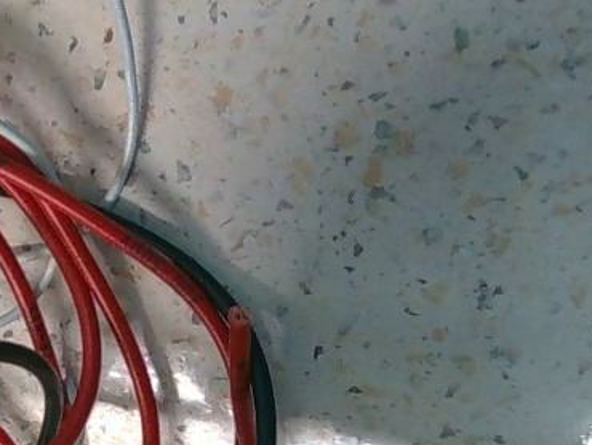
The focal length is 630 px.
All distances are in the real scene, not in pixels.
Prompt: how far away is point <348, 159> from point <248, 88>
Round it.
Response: My estimate is 2cm.

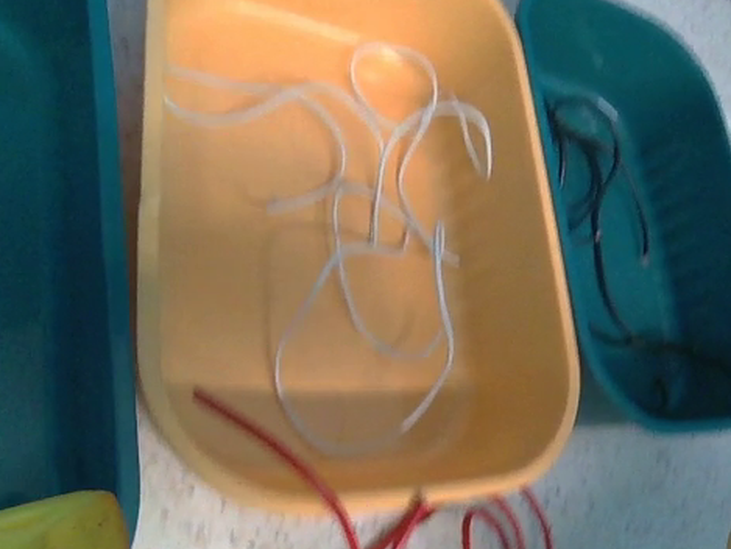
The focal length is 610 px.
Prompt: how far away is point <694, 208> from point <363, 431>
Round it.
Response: My estimate is 26cm.

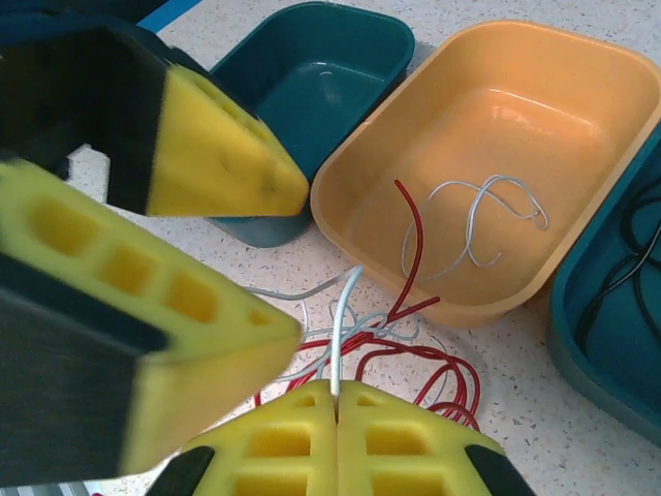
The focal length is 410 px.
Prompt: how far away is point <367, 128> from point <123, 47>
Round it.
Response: My estimate is 20cm.

